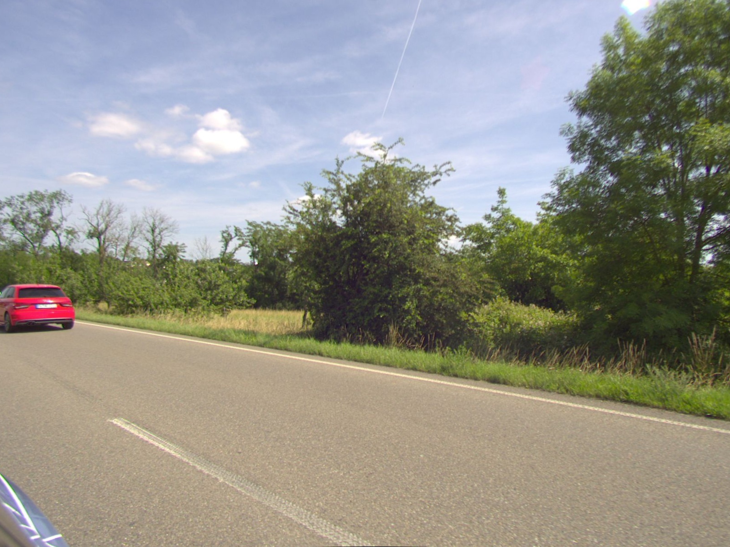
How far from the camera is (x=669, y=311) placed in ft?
38.3

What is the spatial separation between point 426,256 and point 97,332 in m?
10.4

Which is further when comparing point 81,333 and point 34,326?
point 81,333

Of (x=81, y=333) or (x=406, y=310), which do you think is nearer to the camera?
(x=406, y=310)

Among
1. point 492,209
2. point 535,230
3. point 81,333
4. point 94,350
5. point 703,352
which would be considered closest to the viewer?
point 94,350

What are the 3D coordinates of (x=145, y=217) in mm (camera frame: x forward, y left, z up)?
(80052, 38026, 9415)

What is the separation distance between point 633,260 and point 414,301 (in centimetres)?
691

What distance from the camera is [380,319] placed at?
1256 cm

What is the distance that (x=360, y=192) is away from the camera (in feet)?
39.3

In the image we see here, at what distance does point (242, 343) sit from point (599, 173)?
1228 cm

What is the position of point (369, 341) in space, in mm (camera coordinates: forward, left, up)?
(13025, -151, -1896)

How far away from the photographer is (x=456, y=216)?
1254cm

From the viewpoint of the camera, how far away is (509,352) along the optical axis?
15149 mm

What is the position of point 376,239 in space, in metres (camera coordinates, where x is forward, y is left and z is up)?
(12.05, -0.31, 0.89)

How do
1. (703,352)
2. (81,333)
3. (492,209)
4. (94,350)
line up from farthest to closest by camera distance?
(492,209), (81,333), (703,352), (94,350)

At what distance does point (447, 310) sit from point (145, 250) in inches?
3050

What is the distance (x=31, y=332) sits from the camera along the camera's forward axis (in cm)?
1246

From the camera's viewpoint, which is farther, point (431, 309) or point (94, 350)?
point (431, 309)

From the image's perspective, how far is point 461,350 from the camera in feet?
40.0

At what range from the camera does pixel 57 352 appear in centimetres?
1004

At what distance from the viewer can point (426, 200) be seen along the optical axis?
1427cm

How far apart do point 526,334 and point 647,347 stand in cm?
495

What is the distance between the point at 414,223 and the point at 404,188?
92 cm
